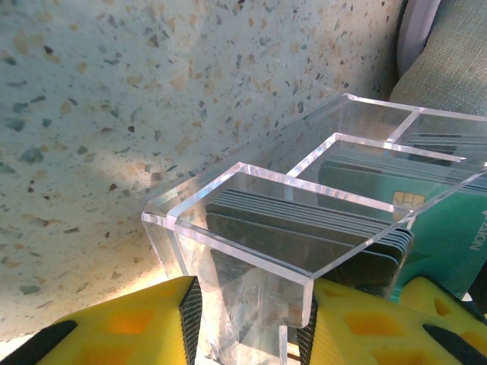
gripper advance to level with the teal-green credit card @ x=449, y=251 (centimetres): 1
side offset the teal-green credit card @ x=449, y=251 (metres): 0.07 right
